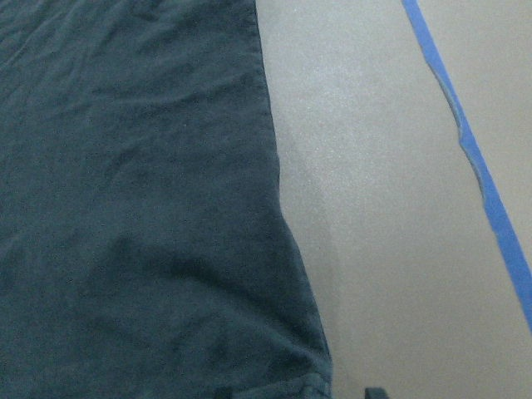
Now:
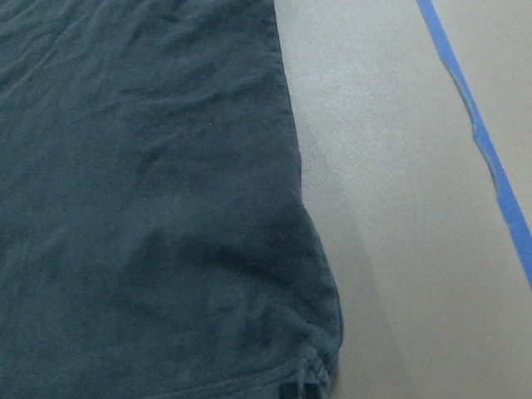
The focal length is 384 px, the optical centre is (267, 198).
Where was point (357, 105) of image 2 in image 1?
[338, 108]
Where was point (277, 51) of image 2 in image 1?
[257, 51]
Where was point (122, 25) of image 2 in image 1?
[98, 23]
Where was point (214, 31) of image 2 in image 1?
[192, 30]
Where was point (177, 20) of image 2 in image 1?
[155, 19]
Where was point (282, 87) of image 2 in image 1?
[261, 88]
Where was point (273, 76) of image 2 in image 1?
[252, 76]
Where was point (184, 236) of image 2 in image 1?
[152, 243]
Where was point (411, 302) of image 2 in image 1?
[393, 315]
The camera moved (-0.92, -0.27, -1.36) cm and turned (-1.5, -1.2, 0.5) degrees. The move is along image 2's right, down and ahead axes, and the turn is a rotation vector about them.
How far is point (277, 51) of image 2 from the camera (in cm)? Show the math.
Match in image 1: (257, 51)
Lens distortion: small
With the camera's turn undone = (257, 51) rotated by (1.5, 1.2, -0.5) degrees = (264, 39)
Shift in x = 264 - 277 = -13 px
Pixels from centre = 264 - 267 = -3 px
Depth = (focal length × move right - pixels from centre × move ahead) / shift = (384 × (-0.92) - (-3) × (-1.36)) / (-13) = (-353.28 - 4.08) / (-13) = -357.36 / (-13) = 27.5 cm
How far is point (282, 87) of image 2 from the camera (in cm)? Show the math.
Match in image 1: (261, 88)
Lens distortion: small
With the camera's turn undone = (261, 88) rotated by (1.5, 1.2, -0.5) degrees = (268, 77)
Shift in x = 268 - 282 = -14 px
Pixels from centre = 268 - 267 = 1 px
Depth = (focal length × move right - pixels from centre × move ahead) / shift = (384 × (-0.92) - 1 × (-1.36)) / (-14) = (-353.28 - (-1.36)) / (-14) = -351.92 / (-14) = 25.1 cm
